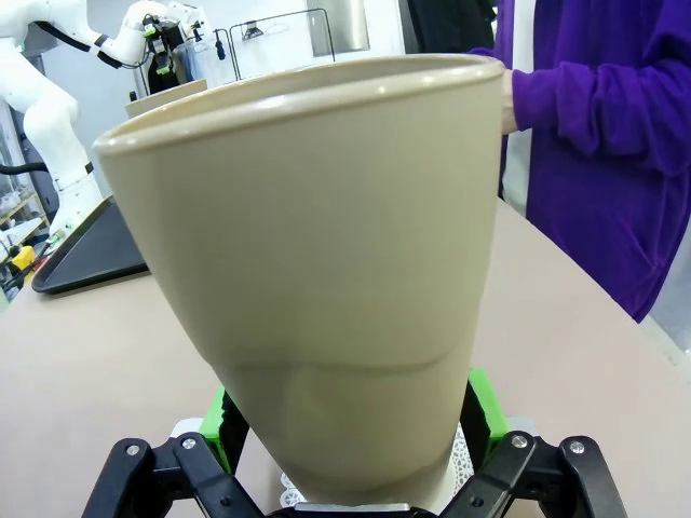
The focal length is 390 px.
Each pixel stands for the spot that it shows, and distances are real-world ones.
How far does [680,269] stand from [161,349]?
234.0cm

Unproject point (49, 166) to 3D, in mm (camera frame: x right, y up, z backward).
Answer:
(-717, 243, -711)

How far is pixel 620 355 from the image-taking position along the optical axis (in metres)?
0.181

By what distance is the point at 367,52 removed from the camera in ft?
12.222

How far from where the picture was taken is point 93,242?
17.65 inches

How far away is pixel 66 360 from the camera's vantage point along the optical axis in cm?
25.3

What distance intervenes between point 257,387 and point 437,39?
2.254m

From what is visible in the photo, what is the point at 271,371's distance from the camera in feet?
0.243

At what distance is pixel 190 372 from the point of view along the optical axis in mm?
229

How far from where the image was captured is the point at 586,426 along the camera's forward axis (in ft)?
0.497

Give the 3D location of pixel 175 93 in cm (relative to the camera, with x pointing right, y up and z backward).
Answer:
(-20.3, 20.3, -39.0)

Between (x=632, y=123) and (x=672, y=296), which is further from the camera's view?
(x=672, y=296)

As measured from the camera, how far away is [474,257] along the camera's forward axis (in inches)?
2.70

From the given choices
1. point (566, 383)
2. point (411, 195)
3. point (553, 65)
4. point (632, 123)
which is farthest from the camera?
point (553, 65)

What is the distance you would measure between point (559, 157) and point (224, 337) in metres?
0.465

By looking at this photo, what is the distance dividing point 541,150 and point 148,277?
46.8 centimetres

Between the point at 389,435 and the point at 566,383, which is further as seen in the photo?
the point at 566,383

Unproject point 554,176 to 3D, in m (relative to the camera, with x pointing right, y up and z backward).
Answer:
(0.251, 0.115, -0.432)

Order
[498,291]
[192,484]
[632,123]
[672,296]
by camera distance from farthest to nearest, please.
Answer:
[672,296] > [632,123] > [498,291] > [192,484]

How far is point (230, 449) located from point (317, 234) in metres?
0.084

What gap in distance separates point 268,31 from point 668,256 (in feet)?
13.278

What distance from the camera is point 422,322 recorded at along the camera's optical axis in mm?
69
